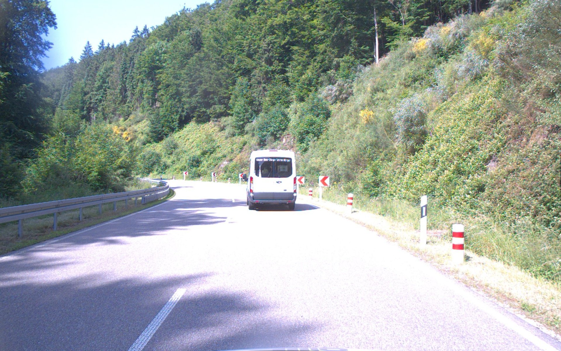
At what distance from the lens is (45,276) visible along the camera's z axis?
23.4 feet

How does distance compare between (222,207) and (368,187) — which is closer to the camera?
(222,207)

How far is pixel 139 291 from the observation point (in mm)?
6169

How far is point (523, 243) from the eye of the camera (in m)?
9.10

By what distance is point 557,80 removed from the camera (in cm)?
842

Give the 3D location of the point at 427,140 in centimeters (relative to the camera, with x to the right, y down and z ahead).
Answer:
(680, -147, 2252)

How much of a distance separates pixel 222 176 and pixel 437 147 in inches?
2191

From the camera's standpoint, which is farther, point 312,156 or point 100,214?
point 312,156

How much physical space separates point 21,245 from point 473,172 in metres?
13.6

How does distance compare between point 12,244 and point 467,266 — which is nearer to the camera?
point 467,266

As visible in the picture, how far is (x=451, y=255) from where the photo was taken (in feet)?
28.9

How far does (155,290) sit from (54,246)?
503 centimetres

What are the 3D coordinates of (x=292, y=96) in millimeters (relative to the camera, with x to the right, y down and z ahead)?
(1245, -12042, 78003)

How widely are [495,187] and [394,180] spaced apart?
1026 centimetres

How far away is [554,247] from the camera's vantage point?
8.71 metres

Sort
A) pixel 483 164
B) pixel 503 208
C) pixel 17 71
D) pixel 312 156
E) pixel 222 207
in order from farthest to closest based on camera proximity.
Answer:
1. pixel 17 71
2. pixel 312 156
3. pixel 222 207
4. pixel 483 164
5. pixel 503 208

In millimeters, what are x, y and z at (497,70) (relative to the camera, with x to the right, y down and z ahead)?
(7677, -3528, 17084)

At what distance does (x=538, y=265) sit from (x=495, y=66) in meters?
9.61

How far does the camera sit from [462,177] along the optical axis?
54.2 ft

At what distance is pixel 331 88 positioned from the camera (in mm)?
67500

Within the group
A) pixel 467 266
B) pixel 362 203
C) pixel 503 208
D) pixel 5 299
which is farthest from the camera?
pixel 362 203

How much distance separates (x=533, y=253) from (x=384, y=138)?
18759 mm

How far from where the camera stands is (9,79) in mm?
61335
